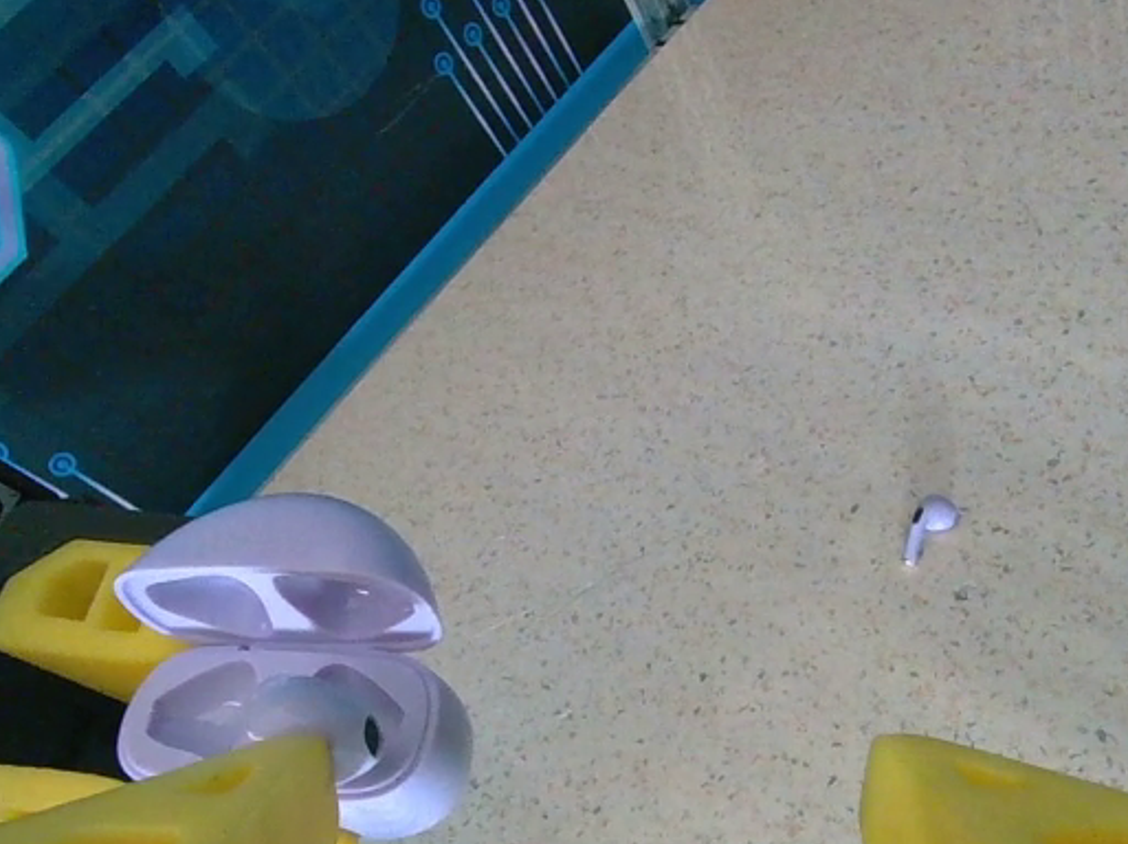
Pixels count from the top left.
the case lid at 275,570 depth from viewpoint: 11.0cm
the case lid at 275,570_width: 2.2cm
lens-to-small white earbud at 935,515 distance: 36.9cm
